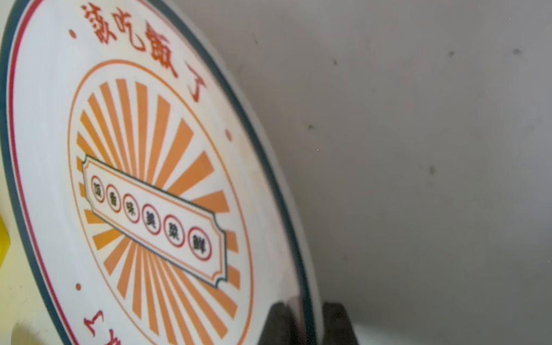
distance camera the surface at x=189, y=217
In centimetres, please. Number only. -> 13.0
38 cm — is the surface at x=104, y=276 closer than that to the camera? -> Yes.
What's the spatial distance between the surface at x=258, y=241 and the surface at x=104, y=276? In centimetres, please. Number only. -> 10.6
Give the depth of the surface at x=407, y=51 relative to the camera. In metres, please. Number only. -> 0.071
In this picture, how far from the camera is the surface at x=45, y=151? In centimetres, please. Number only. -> 18.1
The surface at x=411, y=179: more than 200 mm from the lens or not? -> No.
